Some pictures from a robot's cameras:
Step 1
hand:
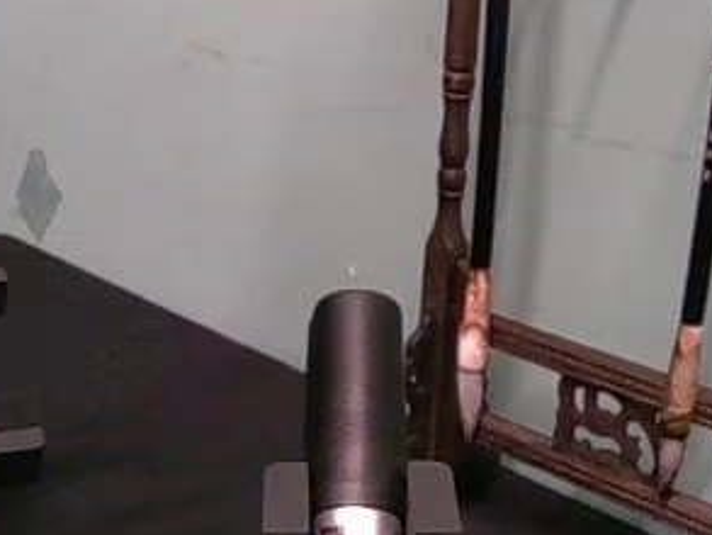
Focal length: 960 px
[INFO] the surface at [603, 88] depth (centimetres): 40.4
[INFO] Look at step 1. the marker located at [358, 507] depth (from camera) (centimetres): 15.5
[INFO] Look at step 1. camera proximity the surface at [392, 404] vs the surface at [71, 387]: surface at [392, 404]
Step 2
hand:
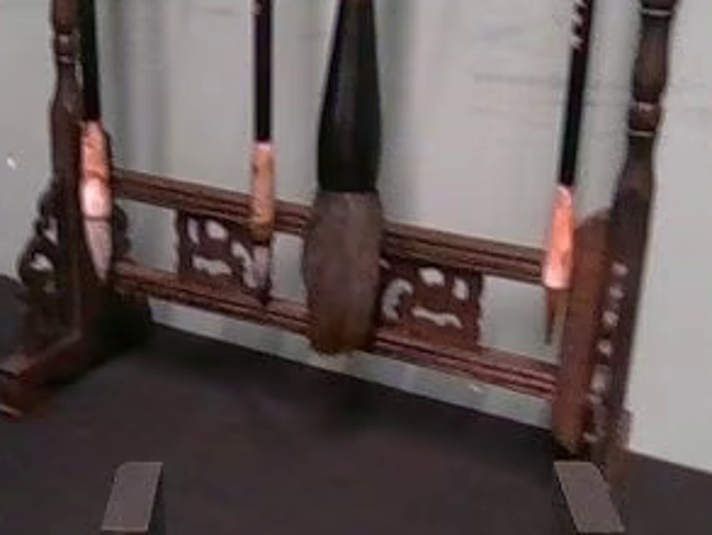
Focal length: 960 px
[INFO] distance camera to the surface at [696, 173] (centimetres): 37.4
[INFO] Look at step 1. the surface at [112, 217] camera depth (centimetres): 68.5
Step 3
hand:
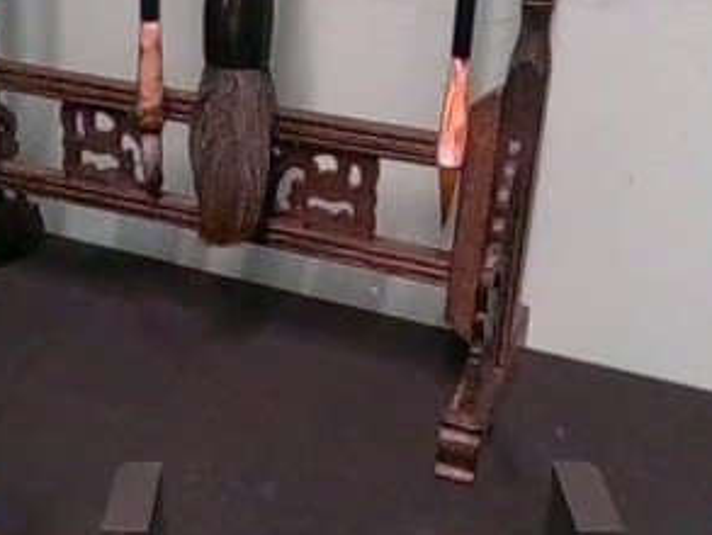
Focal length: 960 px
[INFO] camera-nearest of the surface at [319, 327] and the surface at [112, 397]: surface at [112, 397]
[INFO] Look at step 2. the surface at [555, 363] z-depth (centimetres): 39.6
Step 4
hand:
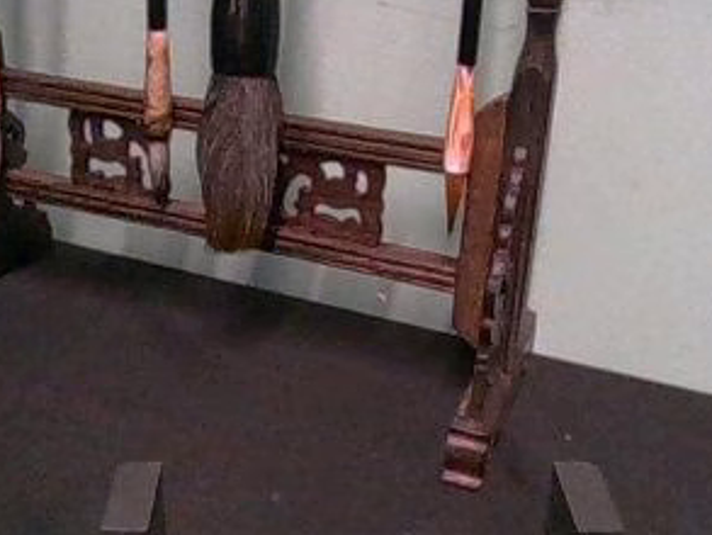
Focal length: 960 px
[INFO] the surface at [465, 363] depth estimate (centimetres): 40.9
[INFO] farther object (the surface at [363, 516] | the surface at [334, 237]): surface at [334, 237]
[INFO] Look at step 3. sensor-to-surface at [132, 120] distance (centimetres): 38.4
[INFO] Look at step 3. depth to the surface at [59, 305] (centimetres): 42.9
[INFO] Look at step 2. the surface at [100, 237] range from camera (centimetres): 42.4
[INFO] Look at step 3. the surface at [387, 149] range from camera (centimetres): 34.6
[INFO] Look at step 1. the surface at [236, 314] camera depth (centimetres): 61.4
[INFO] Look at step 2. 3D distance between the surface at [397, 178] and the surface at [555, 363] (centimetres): 10.6
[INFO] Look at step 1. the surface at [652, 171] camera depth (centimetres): 40.1
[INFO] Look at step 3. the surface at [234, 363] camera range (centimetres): 39.3
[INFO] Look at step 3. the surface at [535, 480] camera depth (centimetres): 33.7
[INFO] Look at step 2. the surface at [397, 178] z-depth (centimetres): 43.2
